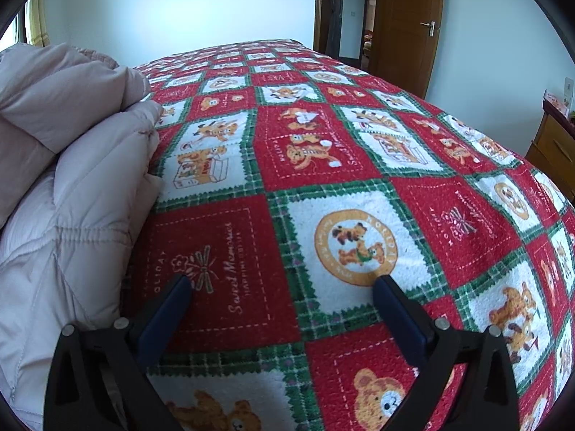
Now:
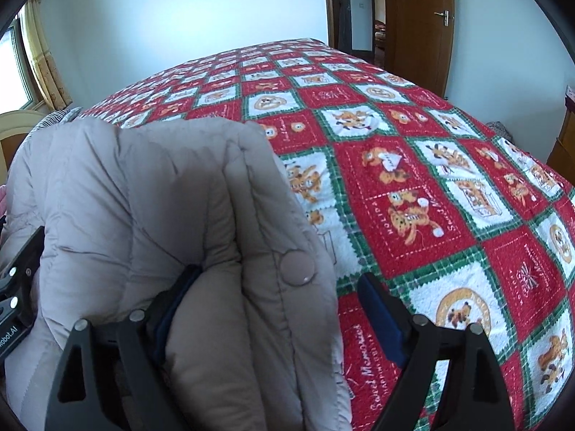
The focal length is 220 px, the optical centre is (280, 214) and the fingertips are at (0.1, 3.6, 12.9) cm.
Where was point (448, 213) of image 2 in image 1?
[351, 152]
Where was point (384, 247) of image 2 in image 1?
[273, 169]
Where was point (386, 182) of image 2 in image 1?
[292, 128]
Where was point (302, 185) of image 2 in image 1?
[221, 132]
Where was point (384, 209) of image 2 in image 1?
[283, 145]
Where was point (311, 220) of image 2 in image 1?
[216, 151]
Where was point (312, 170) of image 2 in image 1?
[233, 122]
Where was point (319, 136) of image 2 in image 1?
[251, 103]
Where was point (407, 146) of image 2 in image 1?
[330, 109]
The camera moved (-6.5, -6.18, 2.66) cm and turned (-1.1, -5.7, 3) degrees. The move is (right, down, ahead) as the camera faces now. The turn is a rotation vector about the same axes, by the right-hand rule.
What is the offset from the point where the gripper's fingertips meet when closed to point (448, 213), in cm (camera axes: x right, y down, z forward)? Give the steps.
Same point in image 1: (351, 152)
Lens distortion: too large to triangulate
Depth by eye ≈ 14.9 cm
Right of the camera ≈ 14.4 cm
Down from the camera ≈ 0.0 cm
From the fingertips = (right, down, depth) − fingertips = (14.4, 0.0, 14.9) − (0.1, 3.6, 12.9) = (14.3, -3.6, 2.0) cm
If I closed now, would that point be between the fingertips? no
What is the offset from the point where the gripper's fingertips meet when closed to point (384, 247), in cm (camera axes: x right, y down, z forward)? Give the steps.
Same point in image 1: (273, 169)
Lens distortion: too large to triangulate
Depth by eye ≈ 14.2 cm
Right of the camera ≈ 7.4 cm
Down from the camera ≈ 2.3 cm
From the fingertips = (right, down, depth) − fingertips = (7.4, 2.3, 14.2) − (0.1, 3.6, 12.9) = (7.3, -1.3, 1.3) cm
If I closed now, would that point be between the fingertips? no
